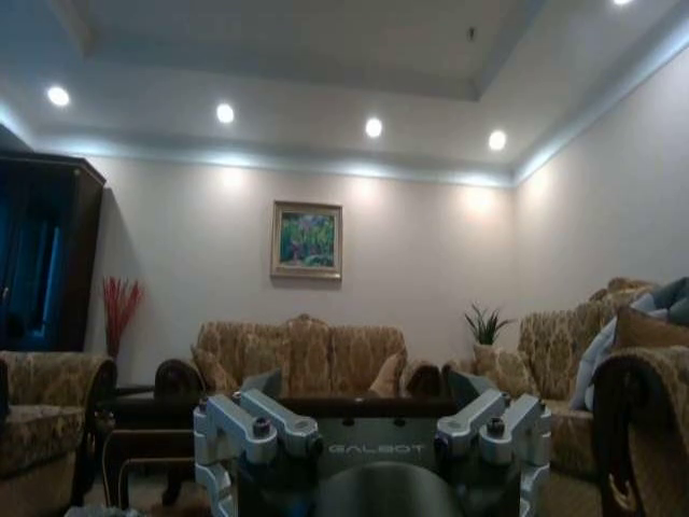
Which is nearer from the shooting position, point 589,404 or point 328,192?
point 589,404

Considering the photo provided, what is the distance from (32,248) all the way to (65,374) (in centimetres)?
175.4

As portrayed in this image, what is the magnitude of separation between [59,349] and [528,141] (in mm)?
5042

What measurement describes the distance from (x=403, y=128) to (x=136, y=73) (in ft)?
8.541

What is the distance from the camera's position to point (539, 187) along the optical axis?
3.900 meters

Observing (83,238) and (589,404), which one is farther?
(83,238)

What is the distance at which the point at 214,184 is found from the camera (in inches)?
152.47

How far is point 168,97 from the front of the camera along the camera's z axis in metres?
3.349

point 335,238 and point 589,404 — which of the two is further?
point 335,238

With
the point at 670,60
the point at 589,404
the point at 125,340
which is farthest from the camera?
the point at 125,340

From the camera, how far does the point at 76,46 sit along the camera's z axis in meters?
2.786

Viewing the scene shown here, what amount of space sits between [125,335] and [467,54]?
3.841 m

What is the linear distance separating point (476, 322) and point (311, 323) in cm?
193.3

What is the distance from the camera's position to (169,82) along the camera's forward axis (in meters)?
3.184

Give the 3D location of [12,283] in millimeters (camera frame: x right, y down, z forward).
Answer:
(-3027, 128, 3108)

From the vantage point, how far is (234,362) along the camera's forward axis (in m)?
3.267

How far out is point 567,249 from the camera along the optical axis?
340.0 cm

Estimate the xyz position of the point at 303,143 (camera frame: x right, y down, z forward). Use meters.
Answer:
(-0.516, -1.051, 4.005)

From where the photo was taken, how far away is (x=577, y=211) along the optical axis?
3319 millimetres

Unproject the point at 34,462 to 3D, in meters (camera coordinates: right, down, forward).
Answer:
(-1.479, 0.701, 1.630)

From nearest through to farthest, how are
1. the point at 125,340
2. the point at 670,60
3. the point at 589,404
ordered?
the point at 589,404 < the point at 670,60 < the point at 125,340

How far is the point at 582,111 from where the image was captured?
331.9 cm

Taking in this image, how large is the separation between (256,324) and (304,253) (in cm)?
81.4
